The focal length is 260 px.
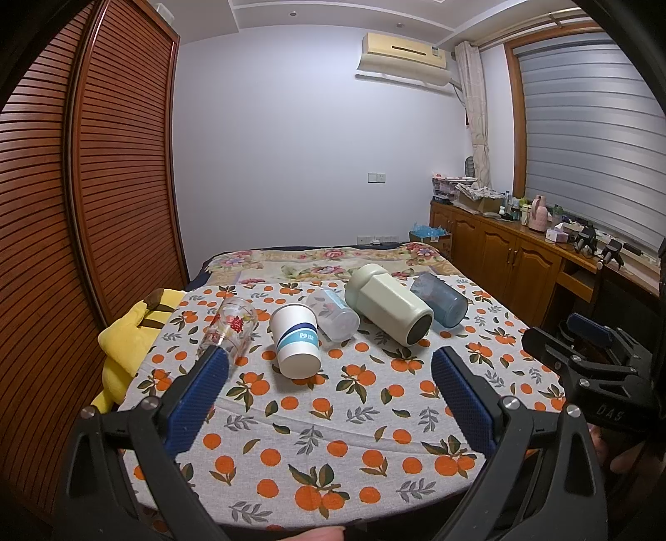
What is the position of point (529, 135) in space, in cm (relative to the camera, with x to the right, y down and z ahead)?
(165.0, -116.6, 138.9)

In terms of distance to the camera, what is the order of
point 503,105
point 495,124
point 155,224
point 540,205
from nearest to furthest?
point 155,224, point 540,205, point 503,105, point 495,124

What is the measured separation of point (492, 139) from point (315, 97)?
165.6cm

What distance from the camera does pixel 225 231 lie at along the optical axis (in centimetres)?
218.5

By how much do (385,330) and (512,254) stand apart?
1.509 meters

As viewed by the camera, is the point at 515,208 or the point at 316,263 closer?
the point at 316,263

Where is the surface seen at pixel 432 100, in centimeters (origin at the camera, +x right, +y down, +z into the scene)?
(101.4, -174.8, 195.7)

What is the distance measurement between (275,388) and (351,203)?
2.169 metres

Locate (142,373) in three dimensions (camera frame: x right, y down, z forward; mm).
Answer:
(-270, 140, 275)

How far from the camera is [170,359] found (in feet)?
1.025

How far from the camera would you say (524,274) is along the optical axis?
1.265m

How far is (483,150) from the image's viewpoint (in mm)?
1819

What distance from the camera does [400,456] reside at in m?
0.202

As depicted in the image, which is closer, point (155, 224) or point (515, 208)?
point (155, 224)

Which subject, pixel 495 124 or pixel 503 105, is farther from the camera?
pixel 495 124

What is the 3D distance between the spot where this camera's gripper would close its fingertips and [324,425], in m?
0.168

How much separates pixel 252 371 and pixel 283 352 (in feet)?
0.213

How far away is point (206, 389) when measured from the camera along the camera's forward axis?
0.088 meters

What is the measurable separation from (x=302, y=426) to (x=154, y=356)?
0.253 metres

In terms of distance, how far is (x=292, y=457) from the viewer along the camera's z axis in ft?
0.668

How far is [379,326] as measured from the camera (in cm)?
37.7

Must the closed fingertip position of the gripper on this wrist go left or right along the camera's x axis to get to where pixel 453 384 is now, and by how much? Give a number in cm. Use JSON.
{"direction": "right", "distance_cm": 5.0}

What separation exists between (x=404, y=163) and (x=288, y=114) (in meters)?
1.162

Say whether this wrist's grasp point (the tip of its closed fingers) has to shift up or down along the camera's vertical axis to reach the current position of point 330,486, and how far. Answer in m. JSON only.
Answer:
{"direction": "down", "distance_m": 0.157}

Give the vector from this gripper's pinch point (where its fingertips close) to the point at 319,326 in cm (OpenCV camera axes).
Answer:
(-1.6, 4.1, 24.8)

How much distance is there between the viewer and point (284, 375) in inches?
12.23

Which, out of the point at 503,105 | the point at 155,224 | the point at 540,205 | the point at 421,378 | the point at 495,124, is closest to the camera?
the point at 421,378
